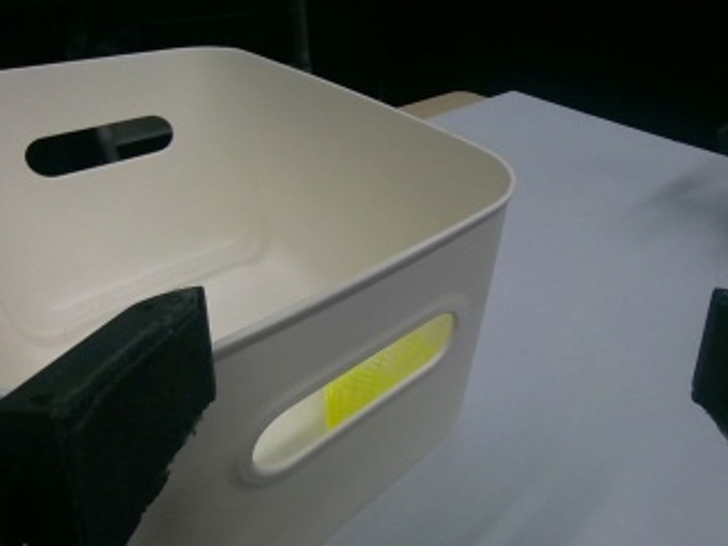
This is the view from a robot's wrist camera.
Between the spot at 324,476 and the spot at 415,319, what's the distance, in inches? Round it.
3 inches

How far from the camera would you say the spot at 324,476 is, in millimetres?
179 millimetres

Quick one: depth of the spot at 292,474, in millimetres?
162 millimetres

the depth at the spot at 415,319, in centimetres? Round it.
16 centimetres

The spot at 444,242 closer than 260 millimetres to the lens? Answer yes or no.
yes

